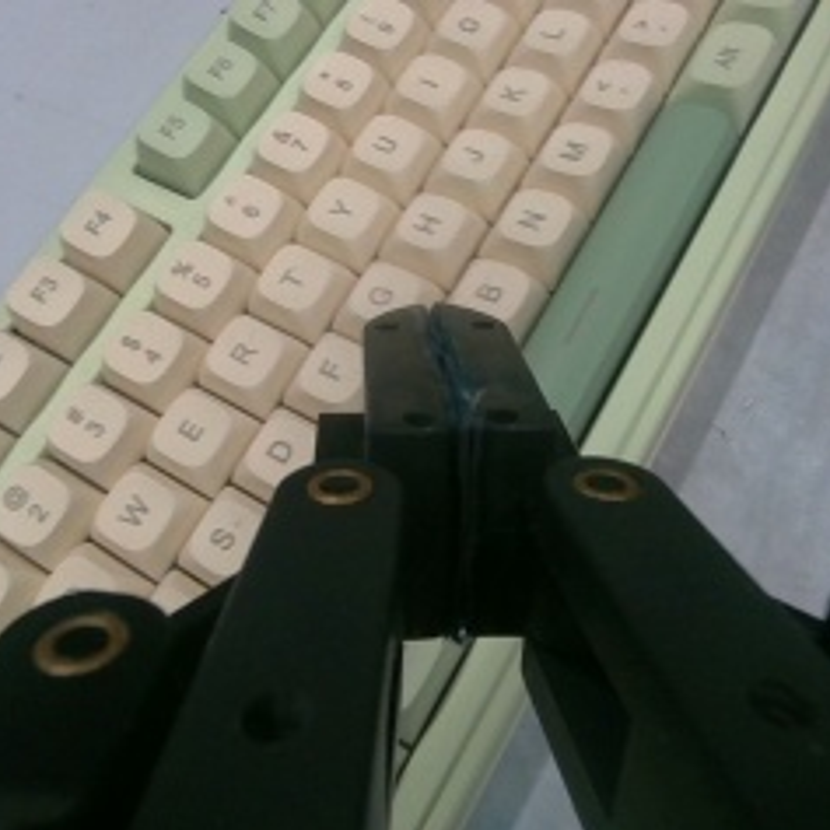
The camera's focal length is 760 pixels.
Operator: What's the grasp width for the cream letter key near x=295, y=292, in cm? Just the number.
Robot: 1.6
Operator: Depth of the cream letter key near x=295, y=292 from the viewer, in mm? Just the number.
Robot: 157
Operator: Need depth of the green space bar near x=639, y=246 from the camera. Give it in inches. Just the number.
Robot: 5.8
